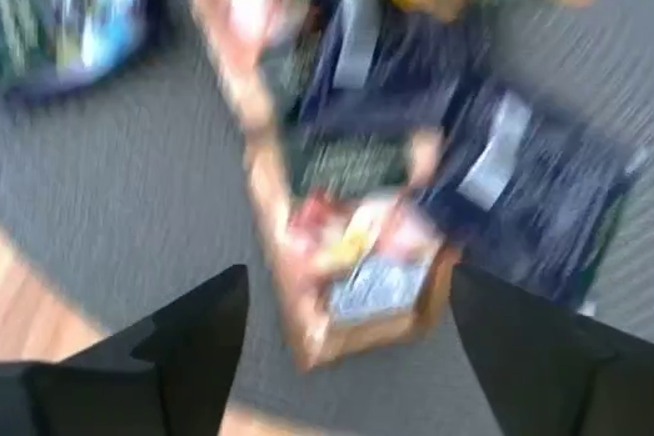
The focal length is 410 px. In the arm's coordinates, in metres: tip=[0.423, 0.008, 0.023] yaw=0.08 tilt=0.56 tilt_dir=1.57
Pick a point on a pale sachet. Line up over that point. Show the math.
Pale sachet: pixel (364, 280)
Going straight down, the gripper lands at: (346, 287)
Error right in the picture ≈ 0.005 m
Error up in the picture ≈ 0.003 m
Picture right, in the arm's axes = (cos(yaw), sin(yaw)) = (cos(0.08), sin(0.08)) = (0.997, 0.080)
Picture up, in the arm's axes = (-sin(yaw), cos(yaw)) = (-0.080, 0.997)
Move = error right × picture right + error up × picture up = 0.005 × (0.997, 0.080) + 0.003 × (-0.080, 0.997) = (0.005, 0.003) m
New position = tip + move = (0.423, 0.008) + (0.005, 0.003) = (0.428, 0.011) m
Distance to move = √(0.005² + 0.003²) = 0.006 m
Lined up already (within 0.02 m)? 0.006 < 0.02, so yes
